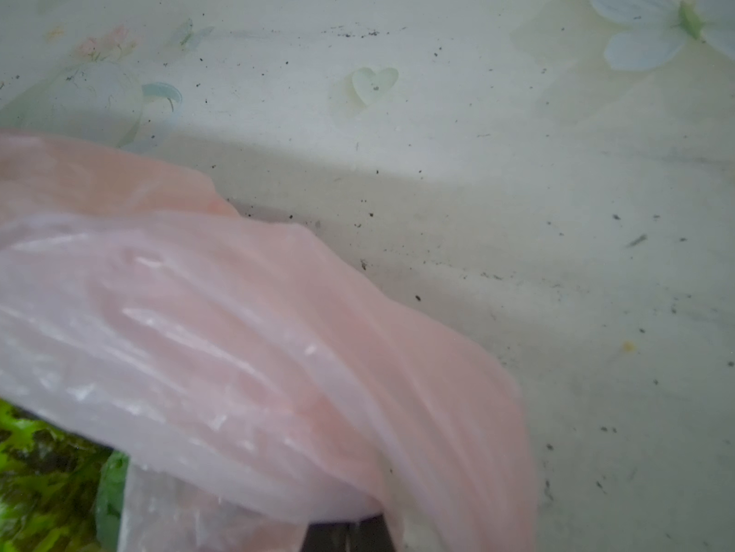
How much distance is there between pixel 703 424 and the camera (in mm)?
132

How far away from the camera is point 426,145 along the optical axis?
20.1 centimetres

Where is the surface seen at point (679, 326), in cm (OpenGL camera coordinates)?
(13.7, -2.1, -14.6)

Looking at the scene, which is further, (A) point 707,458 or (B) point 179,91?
(B) point 179,91

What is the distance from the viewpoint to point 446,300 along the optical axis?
0.163m

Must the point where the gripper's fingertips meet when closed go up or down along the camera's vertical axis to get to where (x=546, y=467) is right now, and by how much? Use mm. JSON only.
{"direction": "down", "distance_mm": 20}

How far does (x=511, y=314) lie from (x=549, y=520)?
0.080 meters

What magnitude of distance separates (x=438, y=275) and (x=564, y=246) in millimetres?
64

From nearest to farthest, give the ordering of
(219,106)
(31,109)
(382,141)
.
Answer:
(382,141), (219,106), (31,109)

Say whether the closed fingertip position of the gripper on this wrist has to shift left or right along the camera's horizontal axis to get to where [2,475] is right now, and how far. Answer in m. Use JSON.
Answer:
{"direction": "left", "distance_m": 0.130}

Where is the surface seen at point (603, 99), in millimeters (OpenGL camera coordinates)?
(135, 95, -195)

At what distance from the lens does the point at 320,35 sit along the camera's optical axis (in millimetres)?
256

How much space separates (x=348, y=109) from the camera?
0.222 meters

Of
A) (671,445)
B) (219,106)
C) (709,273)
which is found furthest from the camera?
(219,106)

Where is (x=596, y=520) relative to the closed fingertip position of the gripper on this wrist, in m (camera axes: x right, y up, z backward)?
(0.098, -0.035, -0.033)

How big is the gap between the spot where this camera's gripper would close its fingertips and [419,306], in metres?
0.090

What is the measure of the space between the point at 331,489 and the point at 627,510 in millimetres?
127

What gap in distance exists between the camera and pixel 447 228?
0.586 feet

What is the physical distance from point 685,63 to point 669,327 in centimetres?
14.9

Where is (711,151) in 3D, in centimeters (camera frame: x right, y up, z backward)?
(17.3, 5.9, -17.4)

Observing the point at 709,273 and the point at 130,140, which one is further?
the point at 130,140

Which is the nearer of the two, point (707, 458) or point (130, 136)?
point (707, 458)

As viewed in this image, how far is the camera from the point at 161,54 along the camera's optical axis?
0.285m

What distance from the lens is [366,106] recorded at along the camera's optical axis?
0.221 meters

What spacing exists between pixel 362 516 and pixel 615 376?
13.3cm

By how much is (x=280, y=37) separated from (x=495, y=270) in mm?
251

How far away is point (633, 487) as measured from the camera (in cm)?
12.6
